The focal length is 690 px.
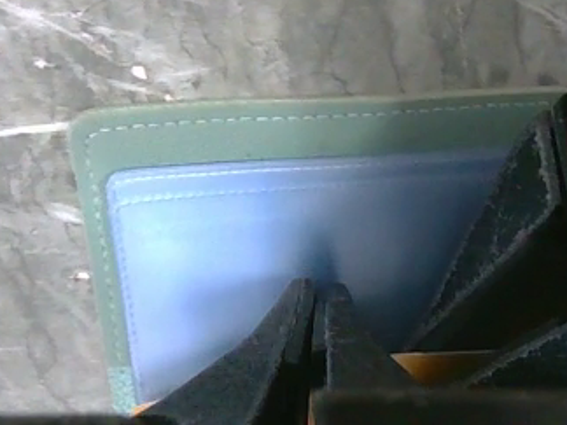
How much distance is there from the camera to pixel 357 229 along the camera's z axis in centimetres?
14.9

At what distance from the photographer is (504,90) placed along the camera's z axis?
0.485 feet

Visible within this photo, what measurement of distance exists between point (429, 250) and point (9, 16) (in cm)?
9.7

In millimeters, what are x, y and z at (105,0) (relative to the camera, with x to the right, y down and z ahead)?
(-32, -39, 129)

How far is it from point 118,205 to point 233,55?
3.8 cm

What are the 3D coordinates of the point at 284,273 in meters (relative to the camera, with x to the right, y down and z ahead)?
(0.000, 0.013, 0.149)

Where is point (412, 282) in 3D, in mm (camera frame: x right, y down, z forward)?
(29, 16, 155)

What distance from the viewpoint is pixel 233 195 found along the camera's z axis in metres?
0.141

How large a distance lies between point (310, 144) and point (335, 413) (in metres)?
0.111

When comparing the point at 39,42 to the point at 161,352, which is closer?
the point at 39,42

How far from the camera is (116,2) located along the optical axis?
130mm

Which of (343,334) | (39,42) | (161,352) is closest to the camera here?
(343,334)

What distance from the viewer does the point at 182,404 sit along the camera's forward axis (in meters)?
0.084

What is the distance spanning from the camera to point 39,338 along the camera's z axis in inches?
5.98

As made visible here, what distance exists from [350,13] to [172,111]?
0.133ft

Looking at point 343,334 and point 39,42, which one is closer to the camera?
point 343,334

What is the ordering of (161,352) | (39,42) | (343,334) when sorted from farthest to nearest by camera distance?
1. (161,352)
2. (39,42)
3. (343,334)

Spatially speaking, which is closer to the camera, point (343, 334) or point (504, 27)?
point (343, 334)

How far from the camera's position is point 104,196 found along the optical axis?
14.0cm

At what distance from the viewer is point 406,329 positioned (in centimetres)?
16.0

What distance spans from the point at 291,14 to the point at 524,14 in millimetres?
51

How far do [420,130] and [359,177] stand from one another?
0.017m

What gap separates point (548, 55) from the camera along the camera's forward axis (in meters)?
0.148
